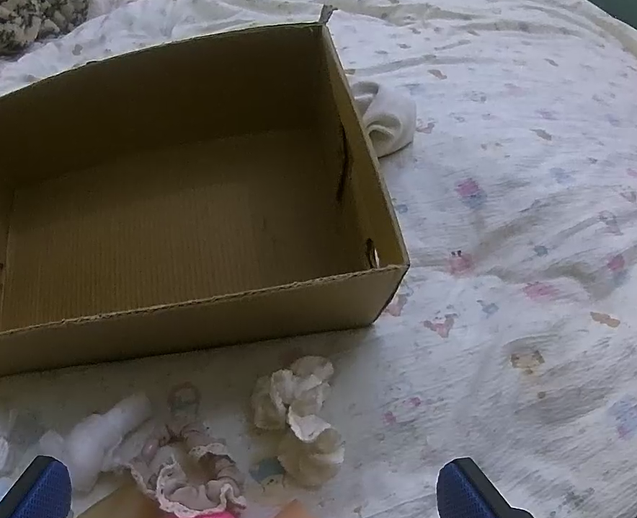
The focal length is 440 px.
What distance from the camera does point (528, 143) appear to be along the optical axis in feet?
1.34

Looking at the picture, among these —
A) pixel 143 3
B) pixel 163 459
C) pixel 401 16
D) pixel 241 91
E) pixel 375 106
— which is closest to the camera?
pixel 163 459

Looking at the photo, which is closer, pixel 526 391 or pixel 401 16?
pixel 526 391

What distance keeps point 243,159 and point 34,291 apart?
19.2 centimetres

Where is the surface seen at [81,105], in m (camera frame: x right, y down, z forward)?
(-0.165, -0.119, 0.277)

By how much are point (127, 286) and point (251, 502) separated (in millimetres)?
174

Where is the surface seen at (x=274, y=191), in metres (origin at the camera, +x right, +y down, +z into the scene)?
(-0.032, -0.051, 0.330)

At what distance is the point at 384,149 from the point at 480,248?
0.409 ft

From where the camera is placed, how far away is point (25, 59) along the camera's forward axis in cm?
63.2

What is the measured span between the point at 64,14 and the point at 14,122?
0.85 meters

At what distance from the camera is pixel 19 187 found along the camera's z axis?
327 millimetres

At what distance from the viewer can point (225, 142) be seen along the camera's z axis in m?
0.35

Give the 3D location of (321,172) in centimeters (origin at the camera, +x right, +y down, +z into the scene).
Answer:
(0.3, -6.7, 33.9)

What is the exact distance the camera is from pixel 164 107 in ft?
1.00

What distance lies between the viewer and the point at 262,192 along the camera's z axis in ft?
1.08

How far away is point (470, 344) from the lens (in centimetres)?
25.0

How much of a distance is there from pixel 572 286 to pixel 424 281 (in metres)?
0.11

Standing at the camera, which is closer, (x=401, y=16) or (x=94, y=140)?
(x=94, y=140)

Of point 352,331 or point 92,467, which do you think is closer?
point 92,467

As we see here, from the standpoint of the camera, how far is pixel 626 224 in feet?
1.07

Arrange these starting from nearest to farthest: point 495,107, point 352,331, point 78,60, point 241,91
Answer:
point 352,331 < point 241,91 < point 495,107 < point 78,60

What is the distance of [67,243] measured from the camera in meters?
0.31

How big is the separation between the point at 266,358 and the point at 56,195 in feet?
0.76
